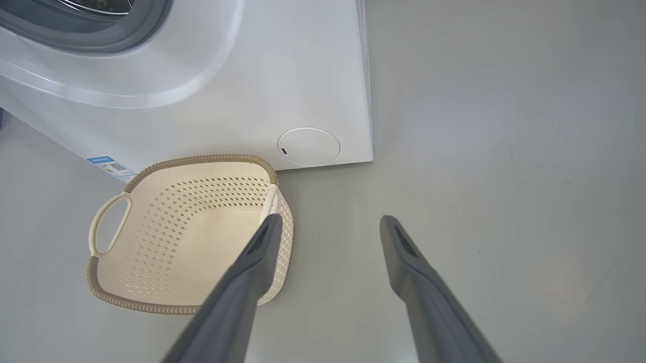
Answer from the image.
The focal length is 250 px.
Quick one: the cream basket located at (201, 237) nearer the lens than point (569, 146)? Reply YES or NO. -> NO
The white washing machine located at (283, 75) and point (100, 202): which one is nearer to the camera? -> the white washing machine located at (283, 75)
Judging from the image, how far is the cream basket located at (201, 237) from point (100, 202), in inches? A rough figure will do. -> about 13 inches
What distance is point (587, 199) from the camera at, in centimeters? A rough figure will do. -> about 34 centimeters
